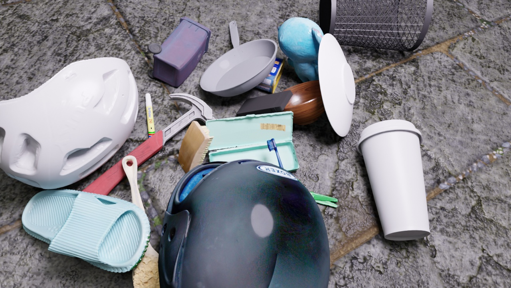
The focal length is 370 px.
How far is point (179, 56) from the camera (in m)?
0.854
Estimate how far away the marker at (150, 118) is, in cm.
82.2
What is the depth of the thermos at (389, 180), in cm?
73.9
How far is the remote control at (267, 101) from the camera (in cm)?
82.4
